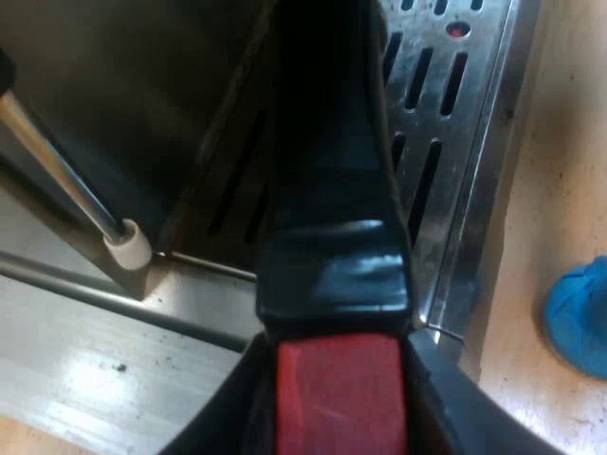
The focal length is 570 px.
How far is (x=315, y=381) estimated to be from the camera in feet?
0.297

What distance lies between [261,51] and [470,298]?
0.495ft

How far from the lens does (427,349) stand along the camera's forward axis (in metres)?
0.104

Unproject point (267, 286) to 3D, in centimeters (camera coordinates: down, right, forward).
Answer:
(0.7, -0.7, 9.4)

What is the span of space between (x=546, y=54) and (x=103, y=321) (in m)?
0.268

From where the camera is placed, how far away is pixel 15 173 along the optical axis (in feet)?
0.535

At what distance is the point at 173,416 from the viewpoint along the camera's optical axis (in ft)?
0.701

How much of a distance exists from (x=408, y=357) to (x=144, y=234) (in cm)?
13.2

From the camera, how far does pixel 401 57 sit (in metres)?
0.263

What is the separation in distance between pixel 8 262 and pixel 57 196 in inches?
3.65

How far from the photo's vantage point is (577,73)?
1.028 feet

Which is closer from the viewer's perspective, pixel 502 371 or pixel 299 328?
pixel 299 328

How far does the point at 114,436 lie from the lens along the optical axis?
0.213 m

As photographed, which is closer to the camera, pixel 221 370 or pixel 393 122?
pixel 221 370

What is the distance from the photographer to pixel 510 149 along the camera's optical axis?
24.5 centimetres

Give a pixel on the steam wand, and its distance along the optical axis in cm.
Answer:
(57,172), 16.4 cm

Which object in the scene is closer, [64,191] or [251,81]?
[64,191]

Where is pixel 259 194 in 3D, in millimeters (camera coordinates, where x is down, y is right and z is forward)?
(-20, -22, 242)
